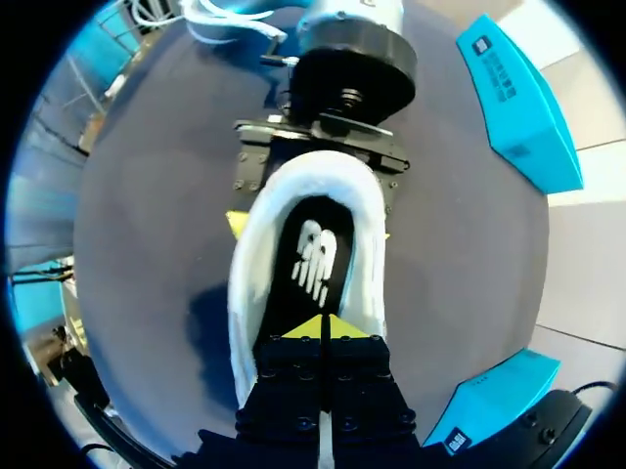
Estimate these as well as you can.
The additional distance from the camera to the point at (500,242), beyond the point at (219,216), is 6.8 cm.
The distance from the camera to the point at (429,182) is 21.1 cm.
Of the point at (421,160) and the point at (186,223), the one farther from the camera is the point at (421,160).
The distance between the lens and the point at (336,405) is 5.2 cm.
